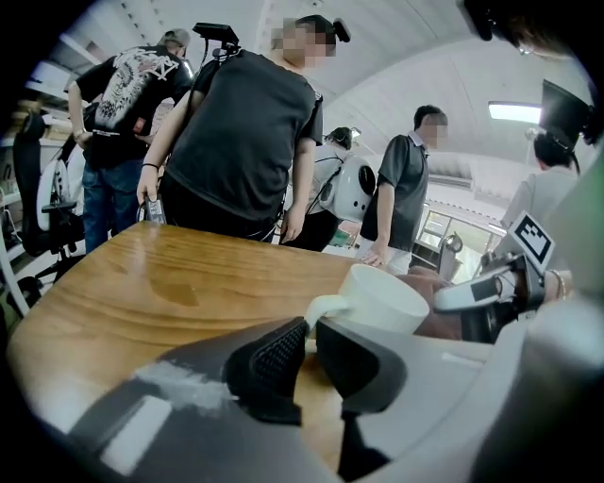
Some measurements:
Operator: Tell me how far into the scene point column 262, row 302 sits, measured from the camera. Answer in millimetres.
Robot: I'd say 189 mm.
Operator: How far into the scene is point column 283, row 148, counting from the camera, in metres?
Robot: Roughly 0.355 m.
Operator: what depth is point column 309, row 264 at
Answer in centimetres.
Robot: Close to 36.9 cm.
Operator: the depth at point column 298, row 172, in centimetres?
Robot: It's 50.9 cm away.
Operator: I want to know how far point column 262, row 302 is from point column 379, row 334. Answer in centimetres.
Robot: Roughly 16.0 cm.
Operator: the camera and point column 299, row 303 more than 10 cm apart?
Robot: Yes.
